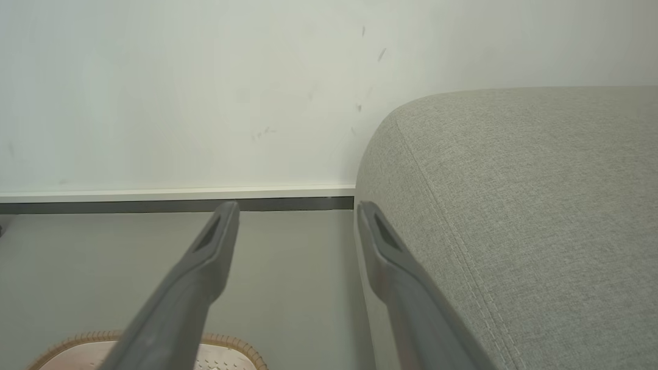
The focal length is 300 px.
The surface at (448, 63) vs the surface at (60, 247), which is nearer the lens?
The surface at (448, 63) is closer to the camera.
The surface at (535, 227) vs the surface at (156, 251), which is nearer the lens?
The surface at (535, 227) is closer to the camera.
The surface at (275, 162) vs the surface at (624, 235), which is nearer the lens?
The surface at (624, 235) is closer to the camera.
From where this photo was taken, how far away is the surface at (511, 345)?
The camera is 16.2 cm from the surface at (511, 345).
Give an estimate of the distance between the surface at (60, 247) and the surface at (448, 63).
About 89.6 cm apart.
